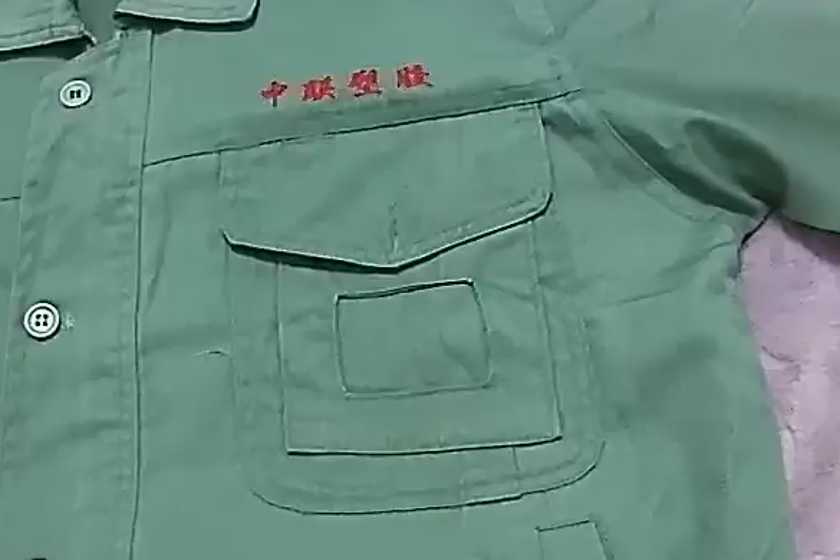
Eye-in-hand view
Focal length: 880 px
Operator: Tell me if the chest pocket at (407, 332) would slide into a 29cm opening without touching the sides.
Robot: Yep.
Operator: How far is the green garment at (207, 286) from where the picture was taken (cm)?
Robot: Somewhere near 35.6cm.
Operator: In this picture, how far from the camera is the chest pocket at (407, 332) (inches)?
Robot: That's 13.5in.
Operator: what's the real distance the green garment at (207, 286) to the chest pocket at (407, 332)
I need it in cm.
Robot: 8.4cm
